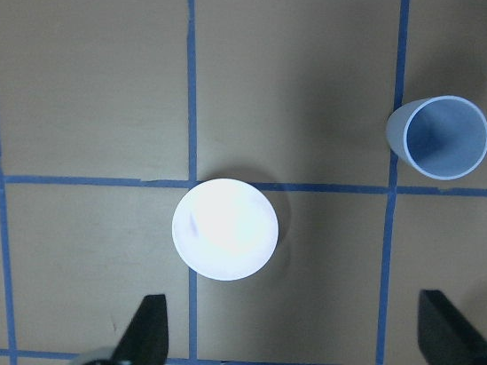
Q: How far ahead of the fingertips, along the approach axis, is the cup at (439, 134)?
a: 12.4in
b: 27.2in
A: a
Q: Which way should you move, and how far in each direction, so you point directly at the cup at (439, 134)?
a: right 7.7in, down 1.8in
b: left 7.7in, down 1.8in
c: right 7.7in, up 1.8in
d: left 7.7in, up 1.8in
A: c
